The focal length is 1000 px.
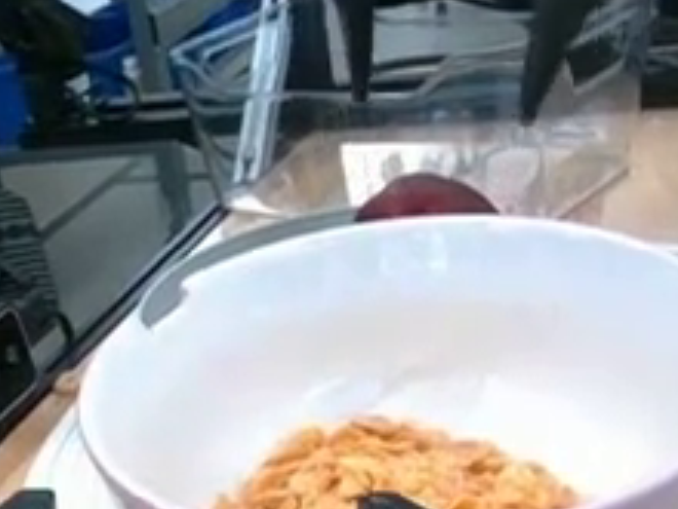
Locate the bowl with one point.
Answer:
(414, 473)

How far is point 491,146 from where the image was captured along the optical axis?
27.30 inches

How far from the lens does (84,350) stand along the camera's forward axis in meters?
0.520

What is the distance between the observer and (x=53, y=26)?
2.946 ft

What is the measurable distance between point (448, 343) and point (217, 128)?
0.430m

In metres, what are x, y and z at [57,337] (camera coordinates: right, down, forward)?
(-0.152, 0.044, 0.525)

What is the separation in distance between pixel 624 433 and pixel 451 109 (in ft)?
1.377

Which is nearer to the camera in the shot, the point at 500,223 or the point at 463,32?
the point at 500,223

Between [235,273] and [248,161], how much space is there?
0.394 metres

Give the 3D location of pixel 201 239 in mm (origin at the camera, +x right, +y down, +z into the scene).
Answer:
(-92, -10, 665)

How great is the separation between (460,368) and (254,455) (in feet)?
0.258

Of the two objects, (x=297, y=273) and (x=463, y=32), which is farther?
(x=463, y=32)

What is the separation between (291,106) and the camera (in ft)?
2.527

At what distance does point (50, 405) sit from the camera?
0.469 meters

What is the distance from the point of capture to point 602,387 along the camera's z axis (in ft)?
1.108

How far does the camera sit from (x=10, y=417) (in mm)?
460

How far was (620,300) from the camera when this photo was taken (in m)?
0.331
